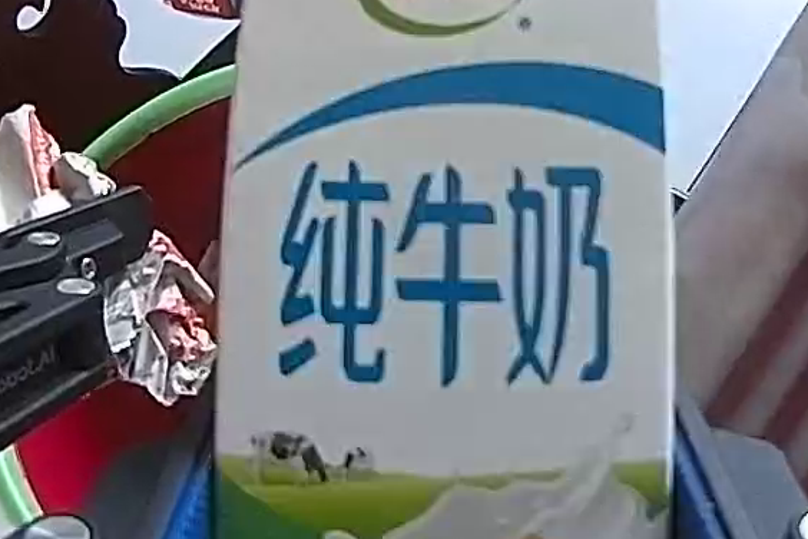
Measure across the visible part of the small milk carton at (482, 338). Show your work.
True size: about 4.9 cm
Edge pixels: (221, 336), (671, 341)
Size in the image = sqrt((671 - 221)^2 + (341 - 336)^2) = 450 px
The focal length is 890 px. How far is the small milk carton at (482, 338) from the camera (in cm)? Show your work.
Distance = focal length * true size / size in the image = 890 * 4.9 / 450 = 9.7 cm
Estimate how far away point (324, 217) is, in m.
0.096
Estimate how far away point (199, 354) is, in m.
0.216
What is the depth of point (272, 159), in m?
0.098
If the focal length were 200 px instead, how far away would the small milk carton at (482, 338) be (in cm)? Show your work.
Distance = focal length * true size / size in the image = 200 * 4.9 / 450 = 2.2 cm
